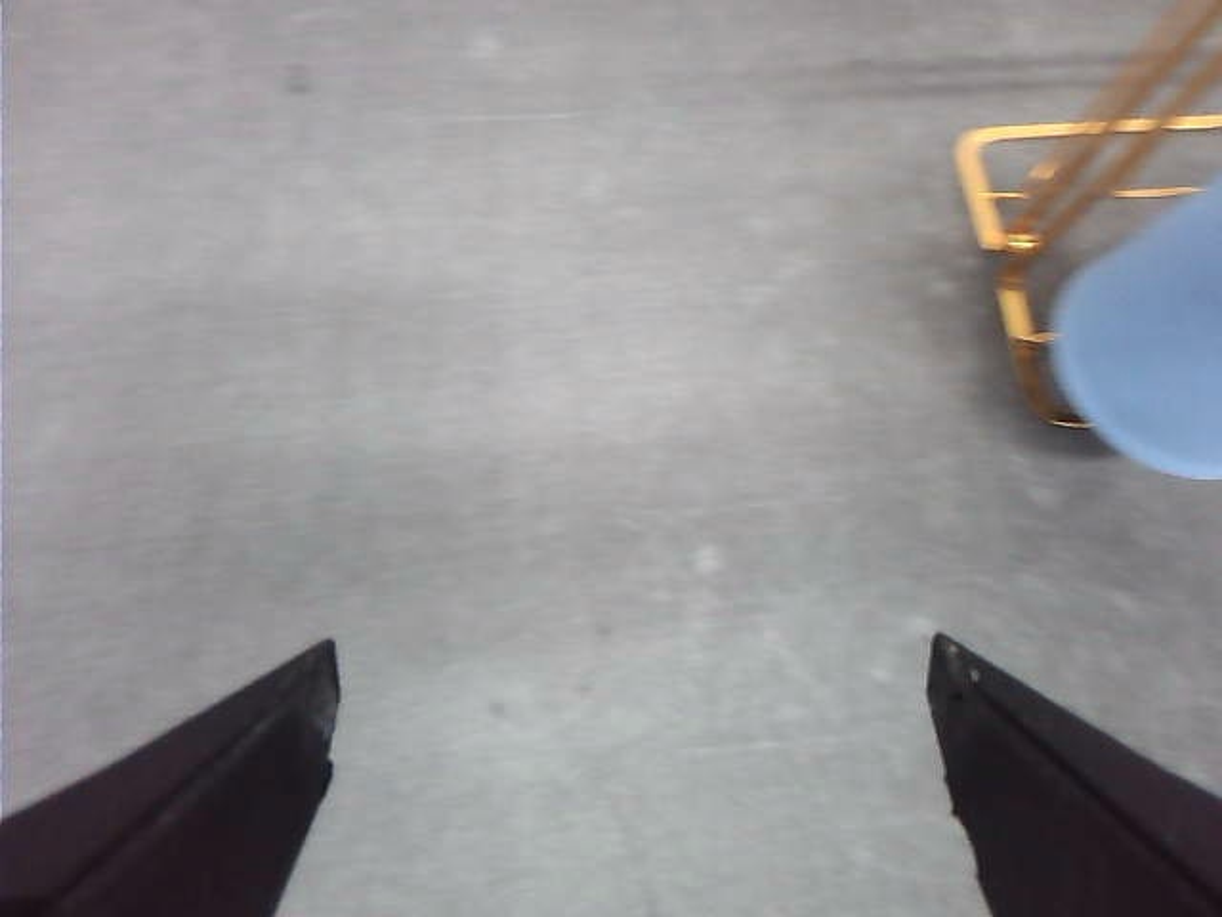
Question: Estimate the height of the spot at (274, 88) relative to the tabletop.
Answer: Relative to the tabletop, the height of the spot at (274, 88) is 0 mm.

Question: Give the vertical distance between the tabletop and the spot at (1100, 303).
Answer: Measured up from the tabletop, the spot at (1100, 303) is at 59 mm.

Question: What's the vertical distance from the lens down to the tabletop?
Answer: The lens's height over the tabletop is 298 mm.

